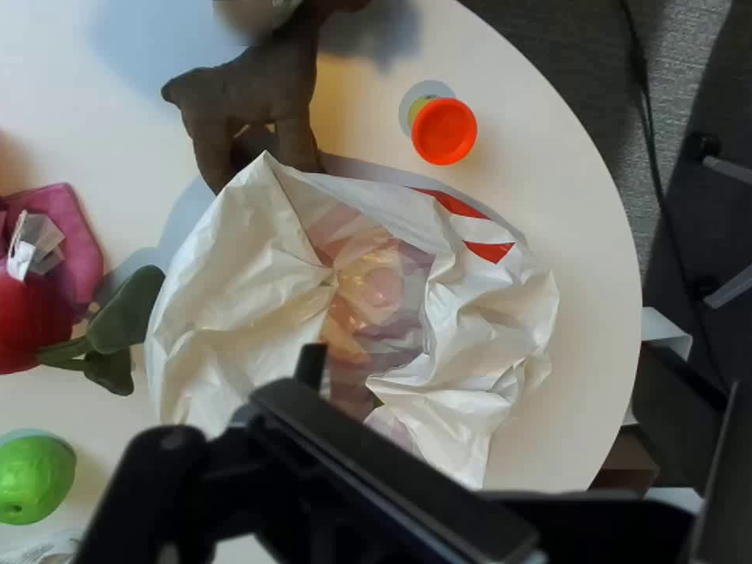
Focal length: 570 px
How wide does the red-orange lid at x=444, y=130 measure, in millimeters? The true width of the red-orange lid at x=444, y=130 is 51mm.
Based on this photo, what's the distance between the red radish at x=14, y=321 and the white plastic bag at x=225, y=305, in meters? The distance separating the red radish at x=14, y=321 and the white plastic bag at x=225, y=305 is roughly 0.149m.
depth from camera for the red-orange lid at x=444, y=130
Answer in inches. From where the picture was taken, the red-orange lid at x=444, y=130 is about 17.9in away.
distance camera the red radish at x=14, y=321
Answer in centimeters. From where the picture was taken, the red radish at x=14, y=321 is about 41.8cm away.
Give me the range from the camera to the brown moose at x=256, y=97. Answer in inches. Relative to the camera, the brown moose at x=256, y=97 sits at a depth of 16.2in.
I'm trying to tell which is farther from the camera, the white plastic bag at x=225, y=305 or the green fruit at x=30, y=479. Out of the white plastic bag at x=225, y=305 and the green fruit at x=30, y=479, the one further from the camera is the green fruit.
